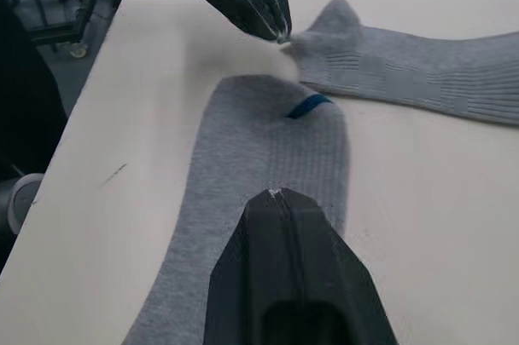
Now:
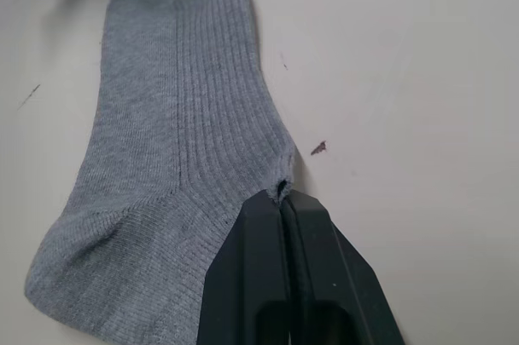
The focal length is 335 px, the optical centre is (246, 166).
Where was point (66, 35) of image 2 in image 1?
[161, 114]
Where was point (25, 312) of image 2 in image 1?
out of view
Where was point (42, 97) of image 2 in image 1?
[127, 179]
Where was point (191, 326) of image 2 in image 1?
out of view
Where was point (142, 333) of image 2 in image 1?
out of view
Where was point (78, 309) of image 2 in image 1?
out of view
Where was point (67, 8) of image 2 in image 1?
[166, 82]
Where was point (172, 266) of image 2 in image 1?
out of view
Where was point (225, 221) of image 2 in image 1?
out of view
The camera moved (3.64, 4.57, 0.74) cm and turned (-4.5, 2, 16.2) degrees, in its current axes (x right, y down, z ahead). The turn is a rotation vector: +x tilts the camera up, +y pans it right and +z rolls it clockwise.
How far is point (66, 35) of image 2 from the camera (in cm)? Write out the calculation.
Match in image 1: (161, 114)
Lens distortion: small
Without the rotation = (161, 114) rotated by (4.5, -2, -16.2) degrees = (132, 115)
Disparity in y = 115 − 35 = 80 px
Pixels from centre = 115 − 166 = -51 px
Depth = (focal length × move down − pixels from centre × move ahead) ÷ disparity = (335 × 4.57 − (-51) × 0.74) ÷ 80 = (1530.95 − (-37.74)) ÷ 80 = 1568.69 ÷ 80 = 19.6 cm
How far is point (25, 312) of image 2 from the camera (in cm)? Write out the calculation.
Match in image 1: out of view, so can't triangulate
Estimated depth ≈ 10.4 cm
